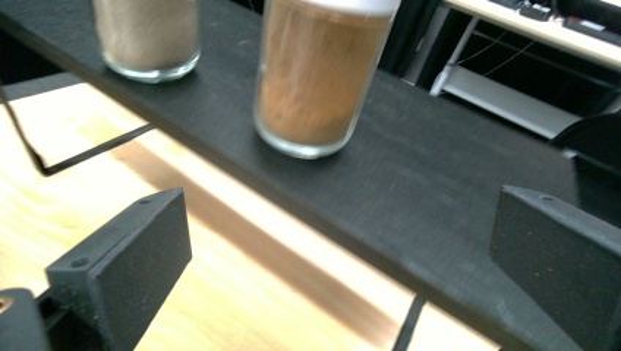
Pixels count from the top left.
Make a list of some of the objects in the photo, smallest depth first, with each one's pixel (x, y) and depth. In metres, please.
1. glass jar: [320, 59]; 0.146 m
2. glass jar: [154, 41]; 0.187 m
3. white desk: [545, 120]; 1.547 m

